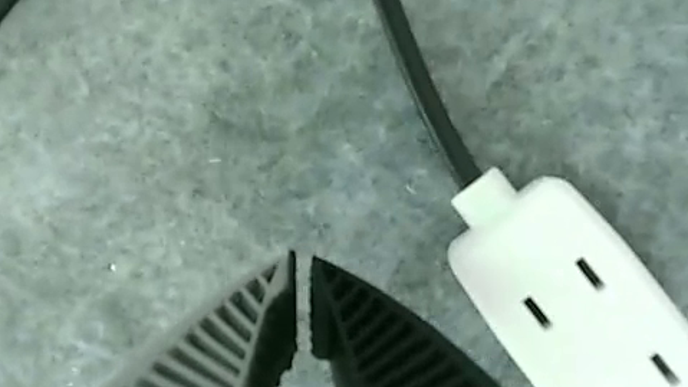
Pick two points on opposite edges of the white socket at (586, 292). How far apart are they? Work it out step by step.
Real size ≈ 3.0 cm
Edge pixels: (509, 353), (635, 255)
Size in the image = √((635 - 509)² + (353 - 255)²) = 160 px
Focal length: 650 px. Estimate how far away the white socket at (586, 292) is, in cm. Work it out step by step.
Depth = focal length × real size / size in the image = 650 × 3.0 / 160 = 12.2 cm
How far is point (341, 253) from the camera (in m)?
0.146
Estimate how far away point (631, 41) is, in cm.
14.2
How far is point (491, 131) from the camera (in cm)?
14.3
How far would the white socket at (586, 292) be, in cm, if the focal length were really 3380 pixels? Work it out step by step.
Depth = focal length × real size / size in the image = 3380 × 3.0 / 160 = 63.4 cm
